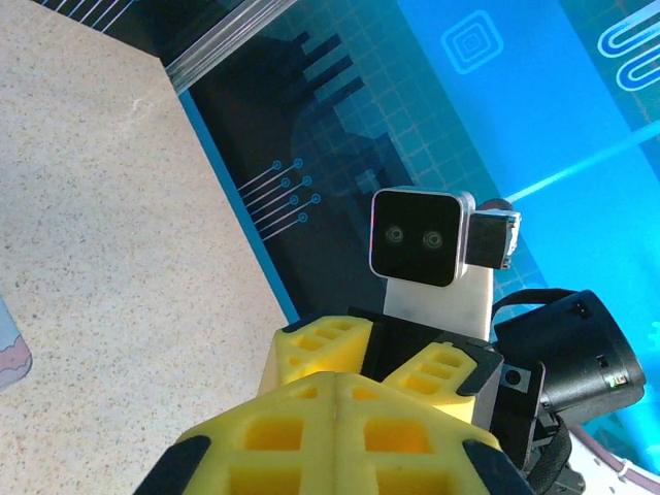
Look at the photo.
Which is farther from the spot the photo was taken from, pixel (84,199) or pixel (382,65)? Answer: Probably pixel (382,65).
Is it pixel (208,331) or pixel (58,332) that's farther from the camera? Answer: Pixel (208,331), it's more distant.
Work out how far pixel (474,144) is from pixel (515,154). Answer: Roughly 2.4 inches in a straight line.
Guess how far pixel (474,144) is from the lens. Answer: Its depth is about 25.1 inches.
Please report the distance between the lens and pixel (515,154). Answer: I'd say 24.4 inches.
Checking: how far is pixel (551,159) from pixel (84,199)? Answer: The distance is about 25.1 inches.
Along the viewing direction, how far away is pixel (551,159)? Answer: It's 23.8 inches away.
